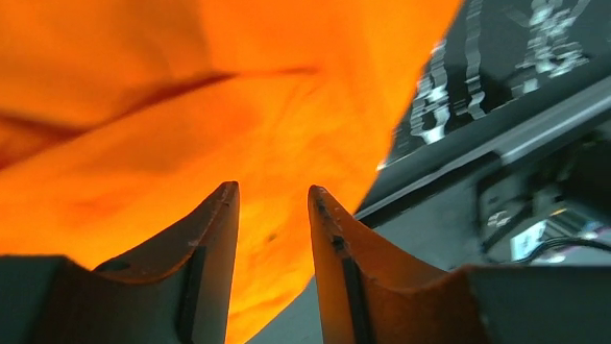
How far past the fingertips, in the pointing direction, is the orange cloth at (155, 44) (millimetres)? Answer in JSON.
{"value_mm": 43}
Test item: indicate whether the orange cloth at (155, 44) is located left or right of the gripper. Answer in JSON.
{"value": "left"}
